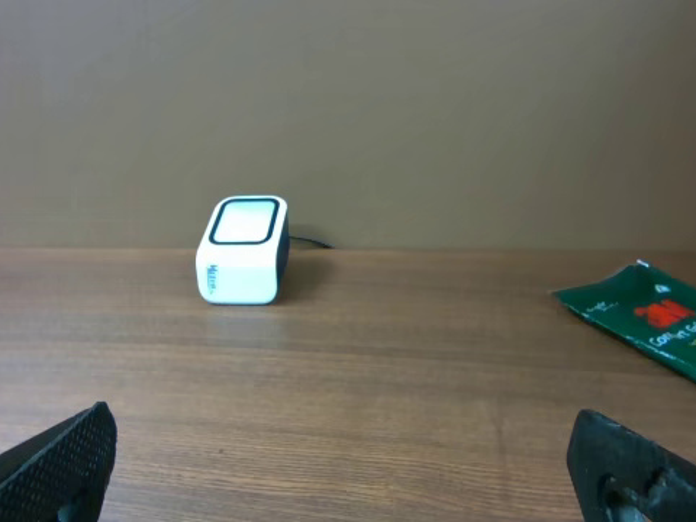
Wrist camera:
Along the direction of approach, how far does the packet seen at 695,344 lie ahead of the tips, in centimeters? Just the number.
26.5
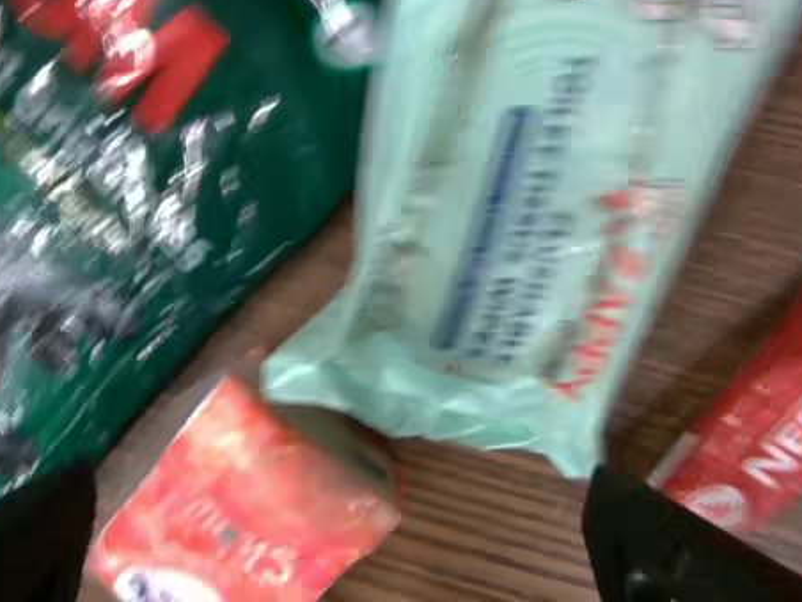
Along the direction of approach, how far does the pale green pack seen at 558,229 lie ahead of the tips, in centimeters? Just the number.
3.2
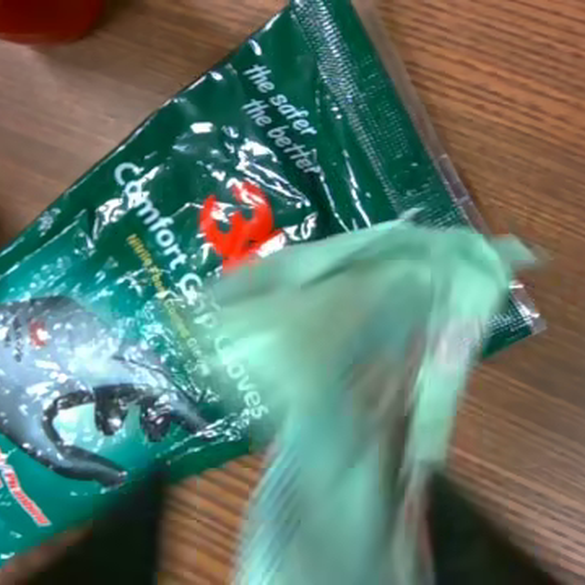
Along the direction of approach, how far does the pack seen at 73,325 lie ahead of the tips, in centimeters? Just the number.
11.7
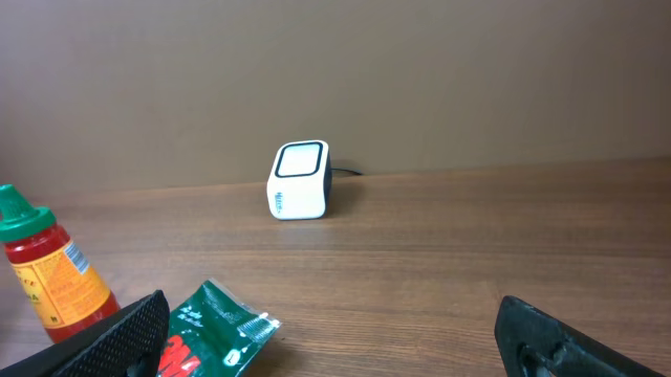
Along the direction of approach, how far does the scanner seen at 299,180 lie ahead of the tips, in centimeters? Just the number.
40.2
